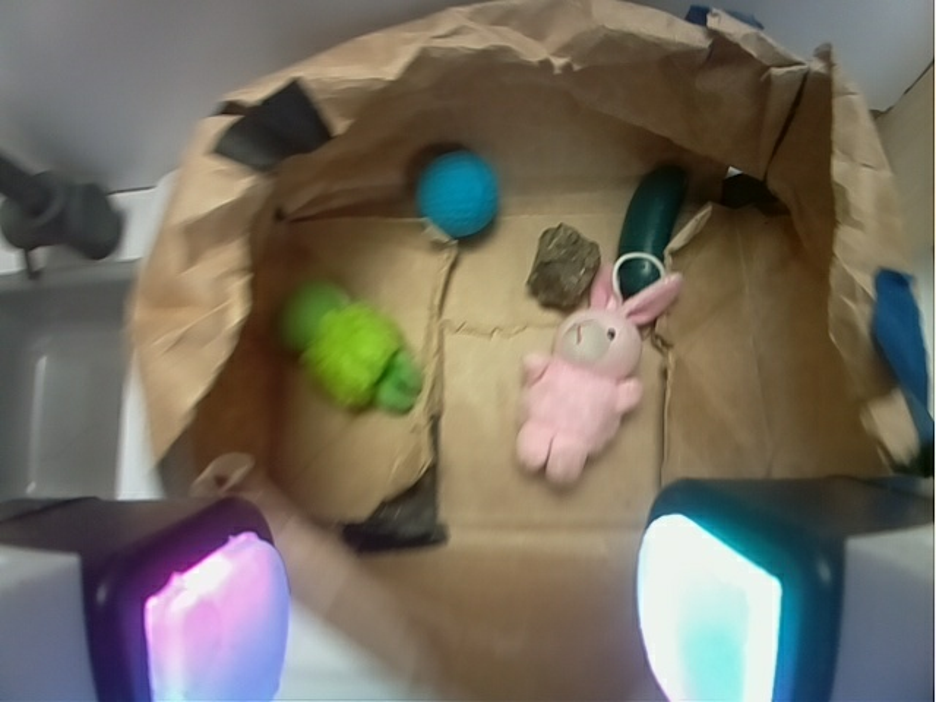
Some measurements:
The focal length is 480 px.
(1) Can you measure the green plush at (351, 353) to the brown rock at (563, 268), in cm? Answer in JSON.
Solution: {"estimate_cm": 10.5}
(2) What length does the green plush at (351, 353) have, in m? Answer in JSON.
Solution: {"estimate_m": 0.074}
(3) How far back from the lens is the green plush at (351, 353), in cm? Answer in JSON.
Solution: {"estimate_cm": 21.5}
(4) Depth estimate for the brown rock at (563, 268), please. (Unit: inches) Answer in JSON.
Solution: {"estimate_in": 8.8}
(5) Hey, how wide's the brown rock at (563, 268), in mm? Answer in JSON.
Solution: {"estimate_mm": 29}
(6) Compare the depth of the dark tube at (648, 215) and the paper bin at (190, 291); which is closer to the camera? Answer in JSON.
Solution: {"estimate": "paper bin"}
